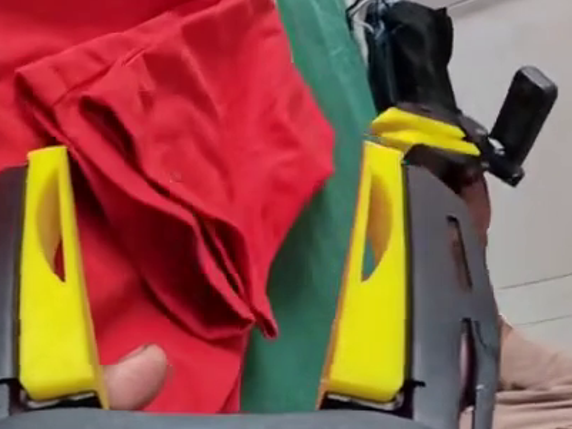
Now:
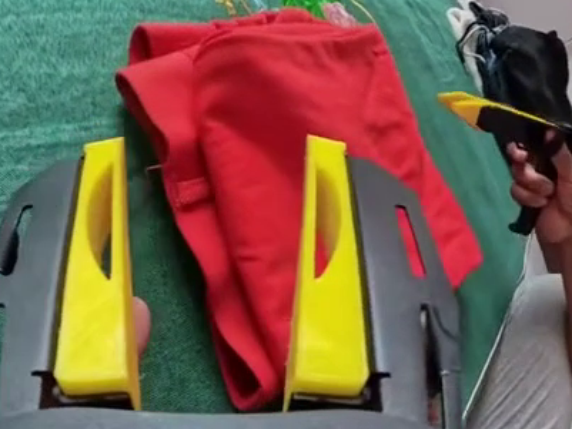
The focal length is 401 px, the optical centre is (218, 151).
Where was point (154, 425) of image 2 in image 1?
on the gripper
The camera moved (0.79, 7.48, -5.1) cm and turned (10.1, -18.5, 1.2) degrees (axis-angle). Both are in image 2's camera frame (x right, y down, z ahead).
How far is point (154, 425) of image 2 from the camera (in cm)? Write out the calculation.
Same point in image 1: it moves with the camera, so can't triangulate
Depth by eye ~ 4.9 cm
